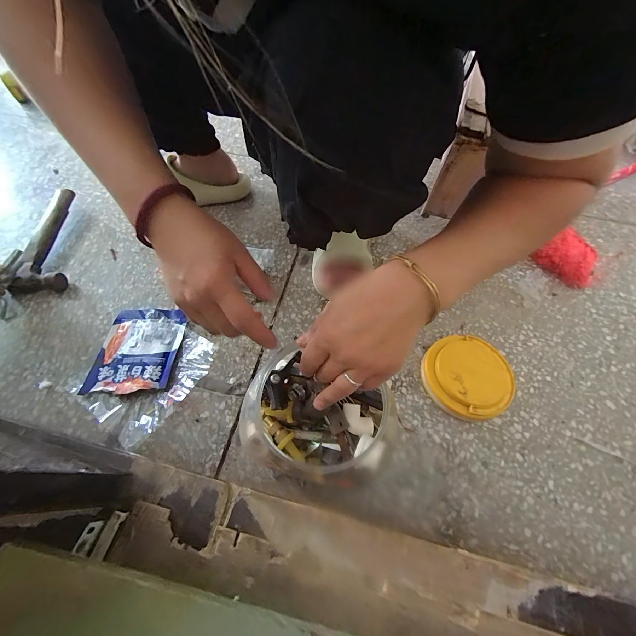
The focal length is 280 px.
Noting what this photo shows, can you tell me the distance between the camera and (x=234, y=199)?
0.59 metres

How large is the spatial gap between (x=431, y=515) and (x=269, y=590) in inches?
8.45

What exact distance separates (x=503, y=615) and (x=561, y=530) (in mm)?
198

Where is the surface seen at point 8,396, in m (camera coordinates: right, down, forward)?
(-0.409, 0.104, 0.373)

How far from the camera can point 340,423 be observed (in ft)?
0.97

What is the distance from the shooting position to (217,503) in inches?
8.81

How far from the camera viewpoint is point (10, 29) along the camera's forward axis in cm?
19.1

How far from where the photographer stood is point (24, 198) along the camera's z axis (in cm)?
57.9

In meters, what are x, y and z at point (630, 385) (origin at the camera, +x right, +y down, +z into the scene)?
(0.453, 0.098, 0.409)

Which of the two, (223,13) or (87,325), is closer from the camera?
(223,13)

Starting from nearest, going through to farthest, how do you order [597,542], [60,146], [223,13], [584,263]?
[223,13] → [597,542] → [584,263] → [60,146]

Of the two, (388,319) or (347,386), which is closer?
(388,319)

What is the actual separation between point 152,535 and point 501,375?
0.42 metres

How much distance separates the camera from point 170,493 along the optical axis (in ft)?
0.74

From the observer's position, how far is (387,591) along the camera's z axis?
0.20 metres

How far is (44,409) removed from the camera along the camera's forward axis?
14.34 inches

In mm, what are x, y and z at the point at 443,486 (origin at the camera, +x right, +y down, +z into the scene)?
(152, 205, 342)

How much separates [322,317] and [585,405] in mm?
423

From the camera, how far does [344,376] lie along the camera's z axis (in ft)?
0.79

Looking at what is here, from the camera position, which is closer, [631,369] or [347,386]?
[347,386]

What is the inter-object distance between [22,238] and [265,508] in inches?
25.10

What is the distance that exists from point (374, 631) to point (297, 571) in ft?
0.20

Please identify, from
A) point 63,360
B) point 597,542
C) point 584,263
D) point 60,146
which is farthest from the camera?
point 60,146
